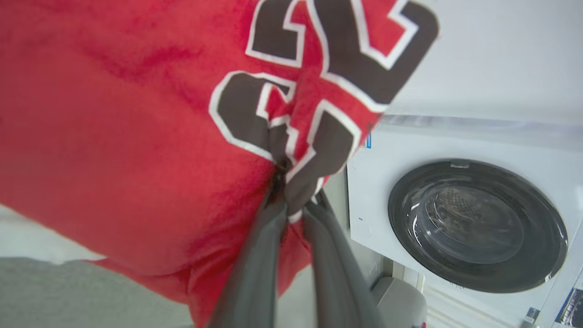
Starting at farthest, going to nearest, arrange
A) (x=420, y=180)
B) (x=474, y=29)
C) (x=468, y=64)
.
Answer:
1. (x=420, y=180)
2. (x=468, y=64)
3. (x=474, y=29)

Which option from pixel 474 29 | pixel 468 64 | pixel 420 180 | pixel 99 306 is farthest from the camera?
pixel 420 180

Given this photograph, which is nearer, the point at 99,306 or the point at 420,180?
the point at 99,306

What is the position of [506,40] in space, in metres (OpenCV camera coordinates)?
(0.493, -0.278, 0.484)

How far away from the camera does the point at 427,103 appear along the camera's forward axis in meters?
0.791

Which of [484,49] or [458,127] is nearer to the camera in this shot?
[484,49]

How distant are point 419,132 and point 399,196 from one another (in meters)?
0.239

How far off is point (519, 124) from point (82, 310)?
95.8 centimetres

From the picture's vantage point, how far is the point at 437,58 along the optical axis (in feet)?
2.012

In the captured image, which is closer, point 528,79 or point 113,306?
point 113,306

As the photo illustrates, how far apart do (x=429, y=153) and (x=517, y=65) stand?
11.52 inches

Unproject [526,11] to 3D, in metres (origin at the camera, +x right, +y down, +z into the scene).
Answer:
(0.470, -0.301, 0.412)

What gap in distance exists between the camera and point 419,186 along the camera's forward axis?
2.323 feet

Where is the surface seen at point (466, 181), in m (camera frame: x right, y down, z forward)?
(0.497, 0.055, 0.621)

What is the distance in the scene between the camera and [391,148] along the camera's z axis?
2.391 ft

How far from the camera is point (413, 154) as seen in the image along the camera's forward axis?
0.695 meters

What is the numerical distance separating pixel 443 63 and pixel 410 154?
0.272 metres

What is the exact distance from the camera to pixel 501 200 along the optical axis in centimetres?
58.5

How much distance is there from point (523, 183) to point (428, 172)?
0.703 feet

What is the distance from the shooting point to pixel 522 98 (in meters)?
0.595

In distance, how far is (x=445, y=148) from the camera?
647mm

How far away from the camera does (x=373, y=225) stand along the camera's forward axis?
899mm

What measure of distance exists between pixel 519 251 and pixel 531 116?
39.6 centimetres
